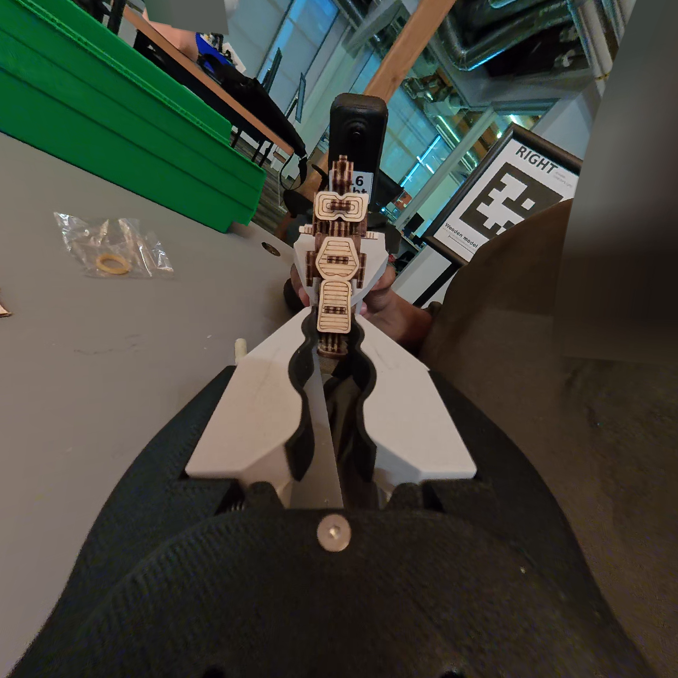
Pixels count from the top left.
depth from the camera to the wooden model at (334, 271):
13.1 centimetres.
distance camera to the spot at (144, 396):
16.7 centimetres.
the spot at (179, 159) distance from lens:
30.9 centimetres.
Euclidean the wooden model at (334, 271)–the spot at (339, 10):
705.2 centimetres.
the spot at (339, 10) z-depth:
468.7 centimetres.
